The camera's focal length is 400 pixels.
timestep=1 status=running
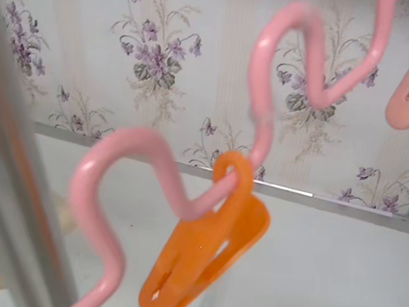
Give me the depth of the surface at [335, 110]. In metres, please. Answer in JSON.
{"value_m": 0.549}
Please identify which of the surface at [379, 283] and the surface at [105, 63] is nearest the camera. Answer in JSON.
{"value": "surface at [379, 283]"}
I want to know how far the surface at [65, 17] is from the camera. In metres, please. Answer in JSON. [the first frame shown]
{"value_m": 0.577}
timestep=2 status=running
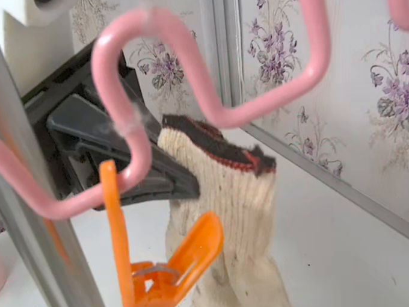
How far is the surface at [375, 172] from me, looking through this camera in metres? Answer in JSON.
{"value_m": 0.560}
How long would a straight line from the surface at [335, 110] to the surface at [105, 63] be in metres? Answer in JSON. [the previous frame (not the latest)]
{"value_m": 0.328}
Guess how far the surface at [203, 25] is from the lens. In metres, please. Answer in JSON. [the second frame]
{"value_m": 0.717}
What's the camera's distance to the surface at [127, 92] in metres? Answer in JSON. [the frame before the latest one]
{"value_m": 0.621}
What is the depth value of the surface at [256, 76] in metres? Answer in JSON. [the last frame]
{"value_m": 0.716}
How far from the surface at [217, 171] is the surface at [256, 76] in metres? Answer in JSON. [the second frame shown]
{"value_m": 0.556}
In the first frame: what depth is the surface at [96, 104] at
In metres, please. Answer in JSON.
{"value_m": 0.643}
